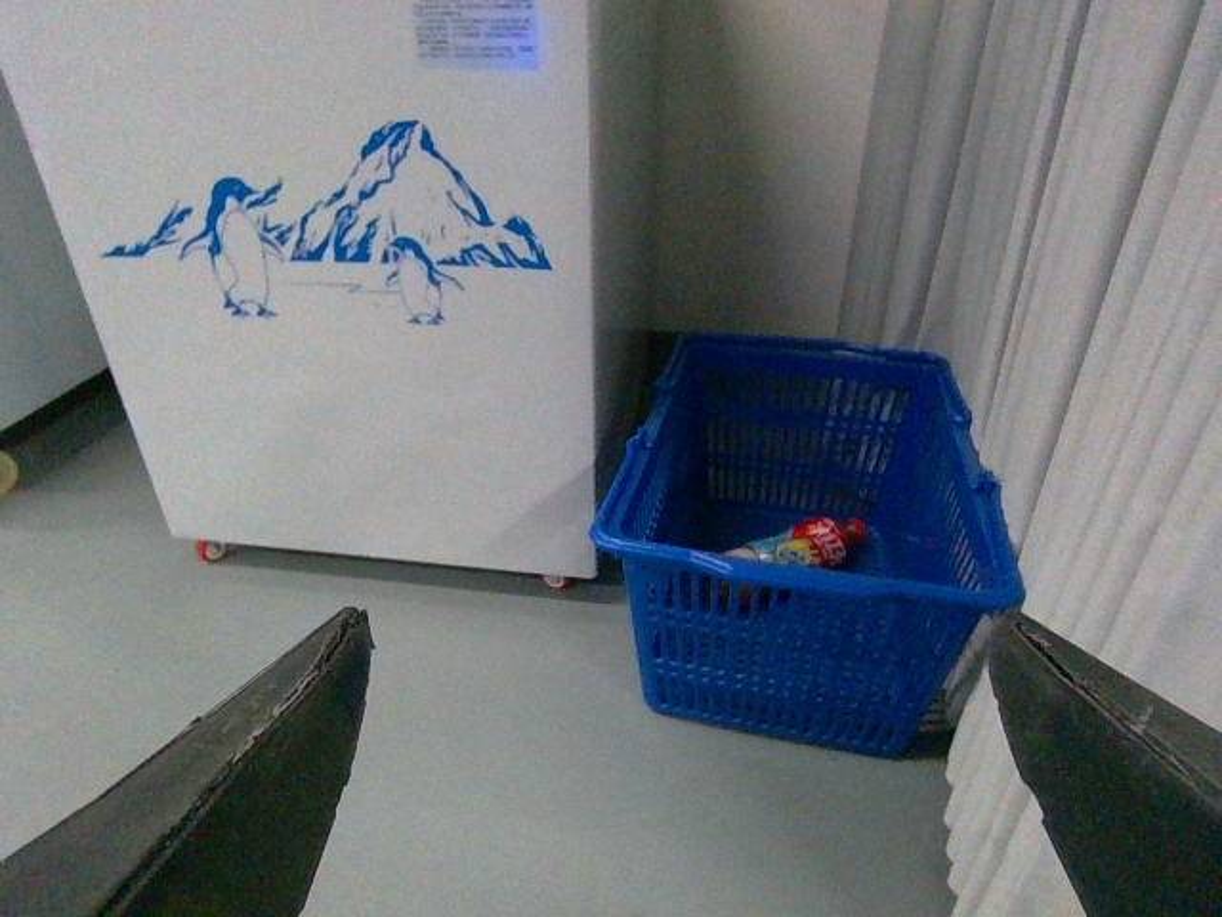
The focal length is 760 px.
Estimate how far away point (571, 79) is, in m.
0.593
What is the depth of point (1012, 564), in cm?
55.6
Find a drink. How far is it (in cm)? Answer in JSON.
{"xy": [802, 543], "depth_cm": 87.4}
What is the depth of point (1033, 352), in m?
0.567
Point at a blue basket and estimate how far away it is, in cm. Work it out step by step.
Location: (814, 614)
Endpoints: (603, 501), (1020, 577)
Span in pixels = sqrt((1020 - 603)^2 + (577 - 501)^2) = 424 px
Actual span ≈ 32.8 cm
Depth = focal length * actual span / span in pixels = 760 * 32.8 / 424 = 58.8 cm
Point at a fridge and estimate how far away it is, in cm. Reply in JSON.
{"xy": [346, 287], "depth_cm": 70.7}
